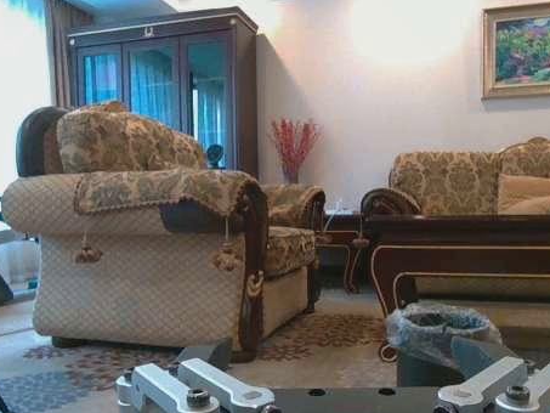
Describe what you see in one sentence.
A living room with ornate patterned seating, a dark wooden cabinet with glass doors, a dark wooden table, a lined bin and a vase of red stems, seen from behind parts of my gripper.

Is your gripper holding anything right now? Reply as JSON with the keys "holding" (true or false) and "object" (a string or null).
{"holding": false, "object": null}

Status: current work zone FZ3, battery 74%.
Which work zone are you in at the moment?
I am in work zone FZ3.

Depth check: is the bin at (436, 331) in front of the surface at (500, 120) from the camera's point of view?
yep

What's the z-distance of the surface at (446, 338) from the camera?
1.00 m from the camera.

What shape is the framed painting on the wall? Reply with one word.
Rectangular

